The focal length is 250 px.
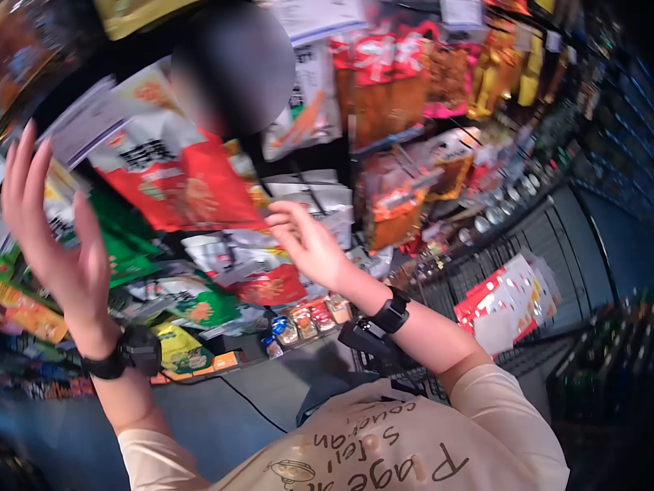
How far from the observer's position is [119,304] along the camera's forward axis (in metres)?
0.461

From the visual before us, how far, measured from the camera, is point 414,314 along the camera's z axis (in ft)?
0.927

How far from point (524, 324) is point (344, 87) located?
2.659ft

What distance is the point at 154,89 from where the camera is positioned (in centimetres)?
13.0

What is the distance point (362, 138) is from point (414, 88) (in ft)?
0.431

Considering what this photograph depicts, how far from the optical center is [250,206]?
0.297 meters

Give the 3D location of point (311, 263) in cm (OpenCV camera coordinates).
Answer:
(-1.7, 2.0, 28.3)

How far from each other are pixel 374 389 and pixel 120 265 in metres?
0.498

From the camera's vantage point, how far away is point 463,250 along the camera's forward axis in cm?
118.5

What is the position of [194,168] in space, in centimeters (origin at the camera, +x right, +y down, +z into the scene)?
(-13.2, -7.8, 21.9)

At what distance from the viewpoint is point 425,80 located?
336mm

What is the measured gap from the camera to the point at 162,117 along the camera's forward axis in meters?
0.158

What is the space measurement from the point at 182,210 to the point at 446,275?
1215 millimetres

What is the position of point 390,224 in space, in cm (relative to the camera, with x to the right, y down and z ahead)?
(15.1, -4.9, 58.2)

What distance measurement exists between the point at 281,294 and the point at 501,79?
73.2 cm

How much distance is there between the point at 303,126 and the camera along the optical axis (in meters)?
0.363

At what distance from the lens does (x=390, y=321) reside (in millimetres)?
283
